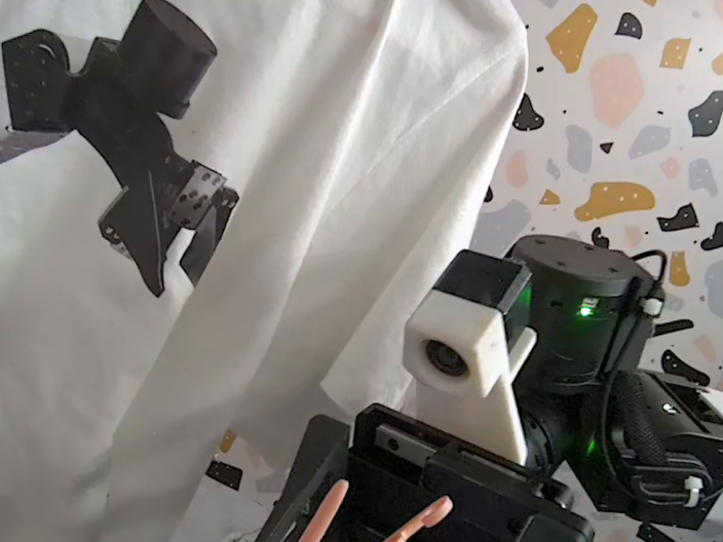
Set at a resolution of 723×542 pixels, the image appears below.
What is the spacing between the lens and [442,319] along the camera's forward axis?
251 mm

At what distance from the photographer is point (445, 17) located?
33.1 centimetres

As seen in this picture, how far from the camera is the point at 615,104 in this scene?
0.720m

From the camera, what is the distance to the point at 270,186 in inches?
12.83

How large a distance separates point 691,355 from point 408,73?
1.951ft

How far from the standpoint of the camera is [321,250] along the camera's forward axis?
1.151 ft

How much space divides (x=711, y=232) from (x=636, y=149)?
0.116 meters

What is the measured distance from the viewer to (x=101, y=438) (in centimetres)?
33.9

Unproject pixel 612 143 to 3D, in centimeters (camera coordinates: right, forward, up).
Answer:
(24.3, 73.0, 11.1)

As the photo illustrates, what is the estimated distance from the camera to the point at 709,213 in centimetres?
74.7

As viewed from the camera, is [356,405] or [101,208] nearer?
[101,208]

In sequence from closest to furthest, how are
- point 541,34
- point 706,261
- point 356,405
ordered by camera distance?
point 356,405, point 541,34, point 706,261

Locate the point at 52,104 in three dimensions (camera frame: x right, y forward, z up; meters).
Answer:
(-0.131, 0.290, 0.064)

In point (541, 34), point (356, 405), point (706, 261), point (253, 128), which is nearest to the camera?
point (253, 128)

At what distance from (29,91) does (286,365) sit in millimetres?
177

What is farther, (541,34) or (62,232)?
(541,34)

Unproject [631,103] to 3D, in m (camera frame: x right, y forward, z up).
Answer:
(0.256, 0.720, 0.145)

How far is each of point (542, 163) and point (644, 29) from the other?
5.49 inches

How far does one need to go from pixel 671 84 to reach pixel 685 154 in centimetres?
6.6

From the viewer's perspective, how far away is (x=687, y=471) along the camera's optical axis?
36.2 centimetres

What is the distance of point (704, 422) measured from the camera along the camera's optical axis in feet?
1.273

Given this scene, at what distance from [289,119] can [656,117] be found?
0.516 meters

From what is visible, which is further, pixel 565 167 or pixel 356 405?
pixel 565 167
